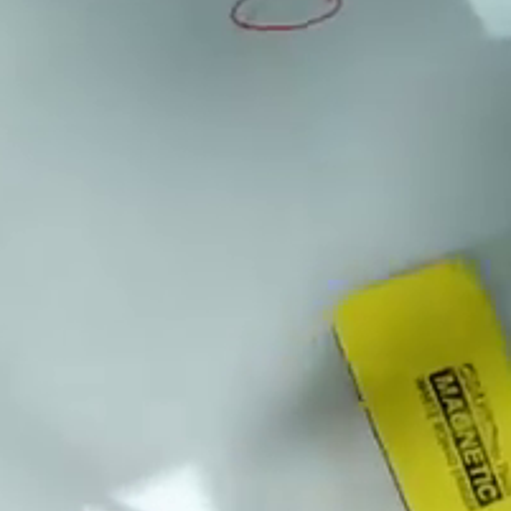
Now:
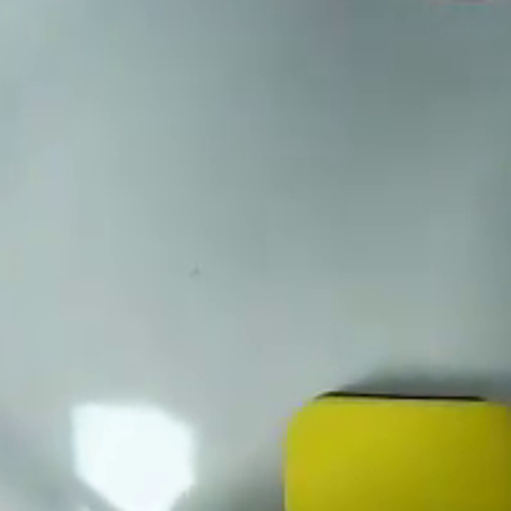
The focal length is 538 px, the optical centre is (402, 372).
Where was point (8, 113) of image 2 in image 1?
[12, 218]
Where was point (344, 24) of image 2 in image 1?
[246, 64]
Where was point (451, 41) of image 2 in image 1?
[323, 49]
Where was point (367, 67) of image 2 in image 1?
[275, 87]
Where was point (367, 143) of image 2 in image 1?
[298, 136]
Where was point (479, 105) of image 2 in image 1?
[360, 84]
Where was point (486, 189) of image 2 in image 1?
[388, 135]
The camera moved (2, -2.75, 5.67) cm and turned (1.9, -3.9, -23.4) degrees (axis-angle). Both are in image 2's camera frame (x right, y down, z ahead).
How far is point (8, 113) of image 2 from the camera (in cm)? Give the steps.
Same point in image 1: (12, 218)
Lens distortion: too large to triangulate
Depth ≈ 12.8 cm
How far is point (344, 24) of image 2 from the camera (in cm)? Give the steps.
Same point in image 1: (246, 64)
Lens distortion: too large to triangulate
Depth ≈ 13.2 cm
